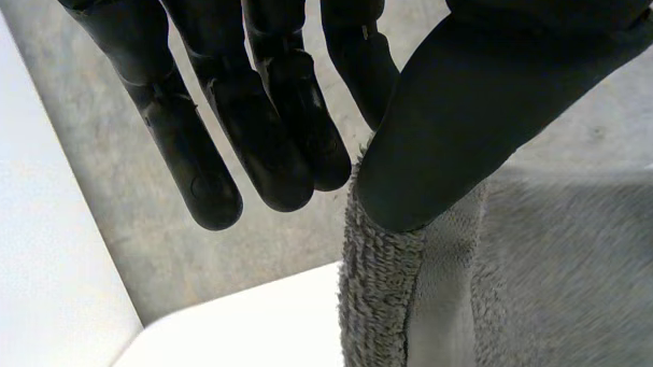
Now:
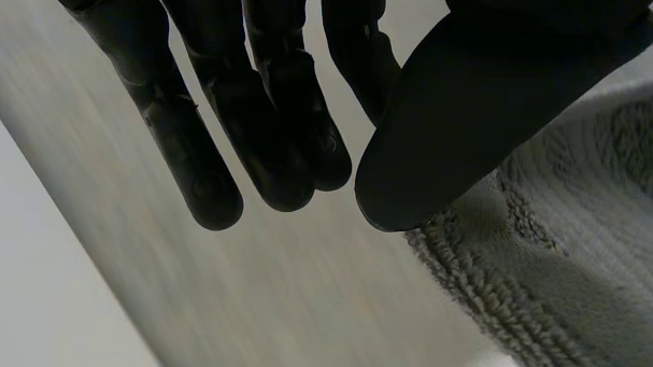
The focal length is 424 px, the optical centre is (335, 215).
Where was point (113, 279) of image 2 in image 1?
[51, 106]
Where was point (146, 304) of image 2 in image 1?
[78, 136]
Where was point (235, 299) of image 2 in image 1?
[156, 154]
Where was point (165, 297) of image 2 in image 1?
[95, 135]
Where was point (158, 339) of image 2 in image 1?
[83, 169]
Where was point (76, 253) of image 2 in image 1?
[19, 73]
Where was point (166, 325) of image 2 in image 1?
[92, 159]
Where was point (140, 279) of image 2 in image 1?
[76, 113]
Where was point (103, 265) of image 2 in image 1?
[44, 91]
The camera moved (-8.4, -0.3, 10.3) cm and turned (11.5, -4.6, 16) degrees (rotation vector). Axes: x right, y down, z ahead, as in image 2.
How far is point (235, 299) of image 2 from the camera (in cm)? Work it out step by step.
Match in image 1: (156, 154)
Lens distortion: small
Without the rotation = (156, 154) rotated by (-11.5, 4.6, -16) degrees = (196, 285)
Disparity in x = 196 - 235 = -39 px
Pixels from centre = 196 - 335 = -139 px
Depth = (focal length × move right - pixels from centre × move ahead) / disparity = (424 × (-8.4) - (-139) × 10.3) / (-39) = (-3561.6 - (-1431.7)) / (-39) = -2129.9 / (-39) = 54.6 cm
